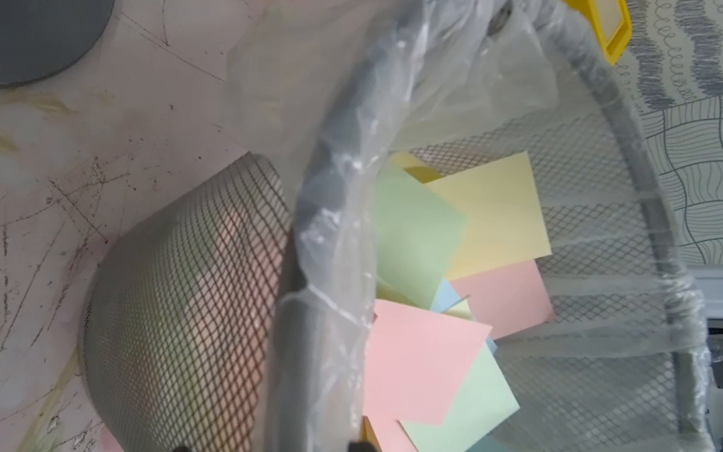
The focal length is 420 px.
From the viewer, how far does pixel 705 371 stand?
23.6cm

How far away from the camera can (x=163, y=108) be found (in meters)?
0.313

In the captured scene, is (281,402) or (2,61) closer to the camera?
(281,402)

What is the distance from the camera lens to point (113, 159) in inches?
11.06

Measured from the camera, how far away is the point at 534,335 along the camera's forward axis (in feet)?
0.862

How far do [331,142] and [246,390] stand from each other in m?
0.078

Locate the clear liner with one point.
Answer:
(525, 56)

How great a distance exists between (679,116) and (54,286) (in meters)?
0.790

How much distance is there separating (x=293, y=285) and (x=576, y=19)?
0.488 feet

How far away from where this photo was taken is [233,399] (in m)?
0.126

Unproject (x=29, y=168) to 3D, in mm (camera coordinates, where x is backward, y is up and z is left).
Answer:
(-241, 36, 219)

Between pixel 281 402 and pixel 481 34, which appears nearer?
pixel 281 402

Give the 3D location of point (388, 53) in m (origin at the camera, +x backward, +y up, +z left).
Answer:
(-0.097, 0.036, -0.005)

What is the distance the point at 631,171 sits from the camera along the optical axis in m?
0.222

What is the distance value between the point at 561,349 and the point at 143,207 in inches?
11.19

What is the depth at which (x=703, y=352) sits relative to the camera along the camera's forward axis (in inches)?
9.33

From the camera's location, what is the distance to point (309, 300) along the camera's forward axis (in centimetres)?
7.9

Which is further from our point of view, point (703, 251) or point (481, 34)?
point (703, 251)
